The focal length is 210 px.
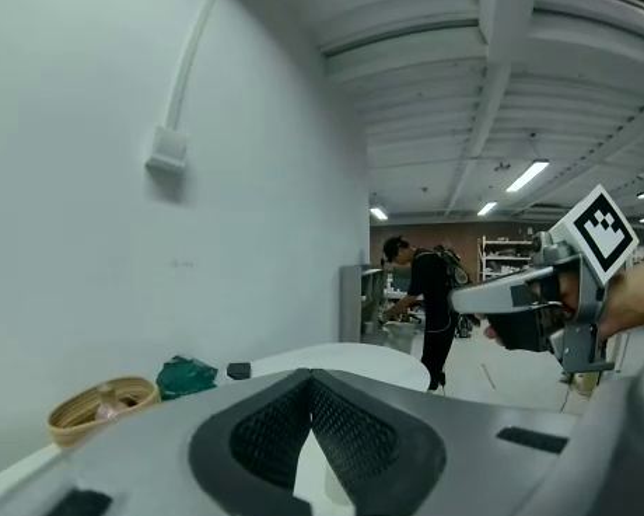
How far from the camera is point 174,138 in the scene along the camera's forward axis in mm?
387

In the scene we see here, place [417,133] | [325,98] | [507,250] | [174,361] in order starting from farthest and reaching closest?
1. [507,250]
2. [417,133]
3. [325,98]
4. [174,361]

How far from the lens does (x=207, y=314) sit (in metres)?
0.525

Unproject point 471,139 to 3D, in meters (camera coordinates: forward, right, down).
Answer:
(2.151, 1.848, -1.468)

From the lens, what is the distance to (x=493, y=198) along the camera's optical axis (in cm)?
417.6

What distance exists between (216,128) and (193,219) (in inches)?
11.47

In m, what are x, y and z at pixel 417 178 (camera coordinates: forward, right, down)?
(3.698, 1.802, -1.490)

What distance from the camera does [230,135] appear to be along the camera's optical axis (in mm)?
584

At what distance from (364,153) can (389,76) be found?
0.799 metres

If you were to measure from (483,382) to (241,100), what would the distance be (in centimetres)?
318.2

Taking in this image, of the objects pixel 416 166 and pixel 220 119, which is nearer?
pixel 220 119

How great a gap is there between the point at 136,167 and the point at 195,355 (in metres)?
0.485

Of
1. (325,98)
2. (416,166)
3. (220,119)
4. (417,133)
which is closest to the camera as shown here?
(220,119)

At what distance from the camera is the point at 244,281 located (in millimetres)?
655

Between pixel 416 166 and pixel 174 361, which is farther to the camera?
pixel 416 166

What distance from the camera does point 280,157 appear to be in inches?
32.57

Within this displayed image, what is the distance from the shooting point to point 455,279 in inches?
62.60

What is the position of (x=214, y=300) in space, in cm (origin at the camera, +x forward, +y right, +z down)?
(54.9, -30.3, 12.0)

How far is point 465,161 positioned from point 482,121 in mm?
980

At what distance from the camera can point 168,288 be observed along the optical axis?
0.428m

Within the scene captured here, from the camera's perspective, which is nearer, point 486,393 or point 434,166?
point 486,393

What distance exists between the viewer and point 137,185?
1.171 ft

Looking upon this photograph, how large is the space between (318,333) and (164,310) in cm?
84.8
